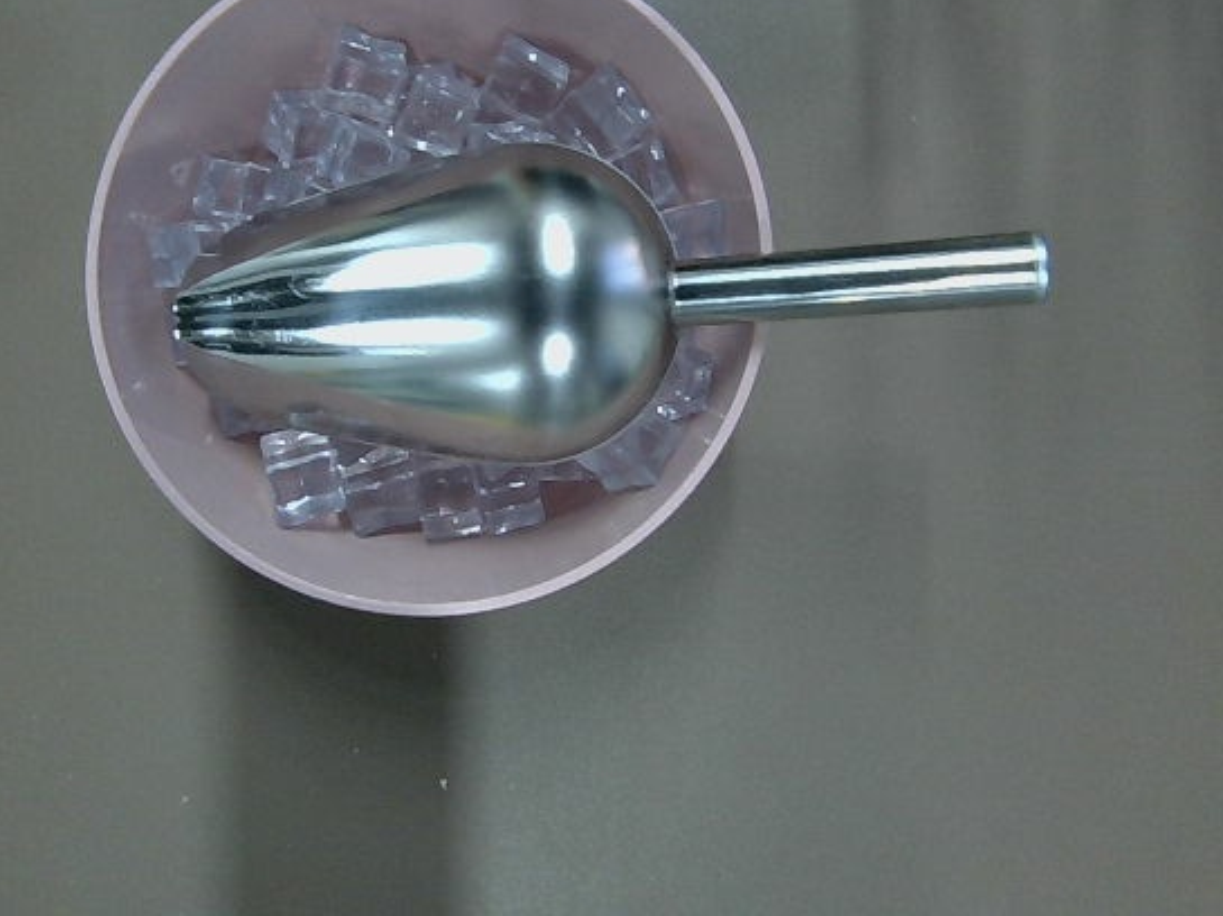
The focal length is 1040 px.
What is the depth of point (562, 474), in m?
0.337
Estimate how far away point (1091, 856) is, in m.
0.373
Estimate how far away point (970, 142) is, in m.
0.387
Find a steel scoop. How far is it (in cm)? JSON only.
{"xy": [488, 304], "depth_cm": 28.5}
